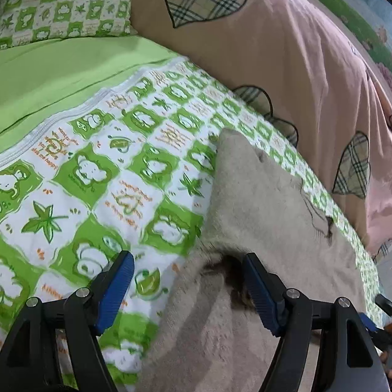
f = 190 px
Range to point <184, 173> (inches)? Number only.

7.8

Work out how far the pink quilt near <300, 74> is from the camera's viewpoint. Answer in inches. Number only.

12.2

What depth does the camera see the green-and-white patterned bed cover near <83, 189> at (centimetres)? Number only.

12.4

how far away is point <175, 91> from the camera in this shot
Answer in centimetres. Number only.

27.6

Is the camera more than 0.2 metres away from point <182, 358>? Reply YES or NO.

NO

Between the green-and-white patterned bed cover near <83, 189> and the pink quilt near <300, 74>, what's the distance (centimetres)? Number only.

44.9

